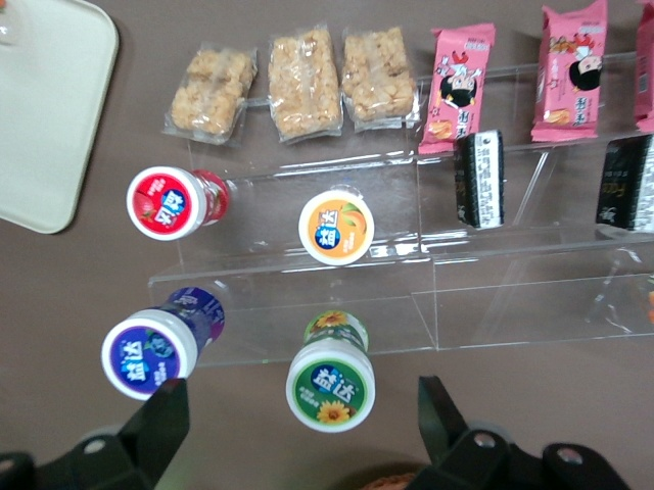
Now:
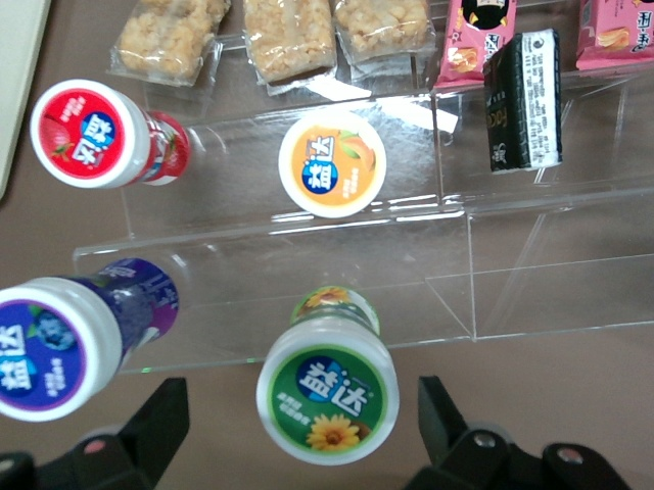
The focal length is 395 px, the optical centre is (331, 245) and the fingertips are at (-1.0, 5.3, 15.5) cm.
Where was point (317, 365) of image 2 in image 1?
[324, 371]
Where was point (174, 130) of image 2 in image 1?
[218, 186]
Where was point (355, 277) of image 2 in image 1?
[351, 301]
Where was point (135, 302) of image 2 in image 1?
[201, 323]
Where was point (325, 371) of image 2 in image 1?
[329, 374]
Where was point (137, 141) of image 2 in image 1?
[199, 208]
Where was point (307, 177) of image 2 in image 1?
[318, 237]
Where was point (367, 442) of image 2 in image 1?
[354, 418]
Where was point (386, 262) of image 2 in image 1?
[374, 292]
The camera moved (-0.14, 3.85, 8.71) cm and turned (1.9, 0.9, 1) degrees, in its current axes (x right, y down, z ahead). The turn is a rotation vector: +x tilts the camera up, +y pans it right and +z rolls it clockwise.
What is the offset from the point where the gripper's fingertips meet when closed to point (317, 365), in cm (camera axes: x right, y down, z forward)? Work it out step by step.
Same point in image 1: (324, 371)
Lens distortion: small
Corrected for the turn = (324, 371) rotated by (-1.9, -0.9, -1) degrees = (320, 386)
Parallax in y = 386 − 365 = 21 px
Pixels from centre = 386 − 245 = 141 px
Depth = (focal length × move down − pixels from centre × move ahead) / parallax = (395 × 3.85 − 141 × 8.71) / 21 = (1520.75 − 1228.11) / 21 = 292.64 / 21 = 13.9 cm
Right of the camera = (x − centre x) × depth / focal length = (317 − 331) × 13.9 / 395 = -0.5 cm
Down from the camera = (y − centre y) × depth / focal length = (365 − 245) × 13.9 / 395 = 4.2 cm
Offset = (right, down, depth) − fingertips = (-0.5, 4.2, 13.9) − (-1.0, 5.3, 15.5) = (0.5, -1.1, -1.6) cm
Would closing now pinch that exact spot? maybe
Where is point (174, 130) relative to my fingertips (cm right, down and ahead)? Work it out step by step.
Same point in image 1: (218, 186)
Lens distortion: small
Corrected for the turn = (218, 186) rotated by (-1.9, -0.9, -1) degrees = (211, 201)
Parallax in y = 201 − 130 = 71 px
Pixels from centre = 201 − 245 = -44 px
Depth = (focal length × move down − pixels from centre × move ahead) / parallax = (395 × 3.85 − (-44) × 8.71) / 71 = (1520.75 − (-383.24)) / 71 = 1903.99 / 71 = 26.8 cm
Right of the camera ≈ -10.8 cm
Down from the camera ≈ -7.9 cm
Offset = (right, down, depth) − fingertips = (-10.8, -7.9, 26.8) − (-1.0, 5.3, 15.5) = (-9.8, -13.2, 11.3) cm
Would closing now pinch that exact spot? no
